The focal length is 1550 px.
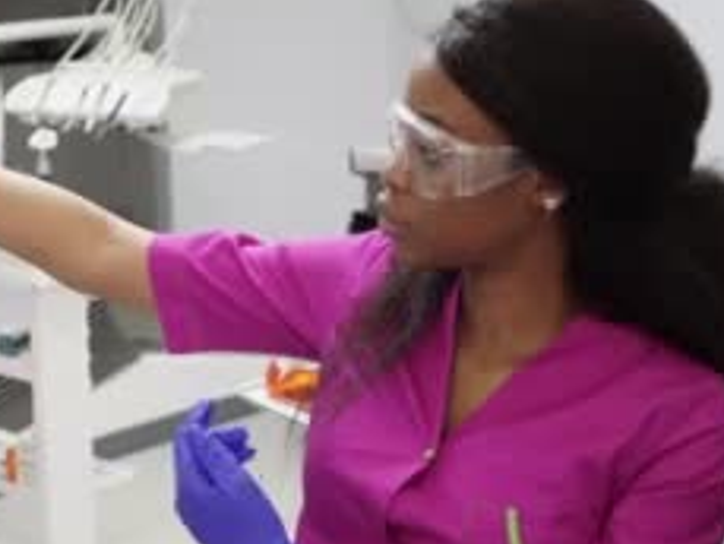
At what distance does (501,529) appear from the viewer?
4.60ft

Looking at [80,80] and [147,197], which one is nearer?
[80,80]

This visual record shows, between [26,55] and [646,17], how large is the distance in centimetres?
486

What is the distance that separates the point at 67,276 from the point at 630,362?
0.68m

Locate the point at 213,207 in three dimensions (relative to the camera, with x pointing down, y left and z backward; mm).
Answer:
(-223, 512, -5301)

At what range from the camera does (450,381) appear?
1.52 metres

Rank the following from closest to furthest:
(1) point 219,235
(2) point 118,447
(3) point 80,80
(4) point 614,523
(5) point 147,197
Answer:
(4) point 614,523, (1) point 219,235, (3) point 80,80, (2) point 118,447, (5) point 147,197

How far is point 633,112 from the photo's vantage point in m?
1.41

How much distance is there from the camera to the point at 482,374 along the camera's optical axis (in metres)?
1.52

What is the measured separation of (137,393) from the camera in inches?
126

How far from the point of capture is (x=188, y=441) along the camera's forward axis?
62.8 inches

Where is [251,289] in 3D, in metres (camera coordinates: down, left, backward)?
(0.02, 0.12, -1.71)

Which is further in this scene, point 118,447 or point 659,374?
point 118,447

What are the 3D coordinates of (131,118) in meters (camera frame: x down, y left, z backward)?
(-0.33, 0.50, -3.31)

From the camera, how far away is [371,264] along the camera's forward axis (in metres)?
1.65

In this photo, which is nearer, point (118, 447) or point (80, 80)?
point (80, 80)

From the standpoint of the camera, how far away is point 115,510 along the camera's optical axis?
3714 mm

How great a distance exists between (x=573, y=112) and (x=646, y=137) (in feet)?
0.25

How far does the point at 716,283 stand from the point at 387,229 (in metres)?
0.31

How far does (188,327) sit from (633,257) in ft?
1.72

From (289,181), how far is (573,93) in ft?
13.3

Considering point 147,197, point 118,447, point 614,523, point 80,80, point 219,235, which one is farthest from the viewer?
point 147,197

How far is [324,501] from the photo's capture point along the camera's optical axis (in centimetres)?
153
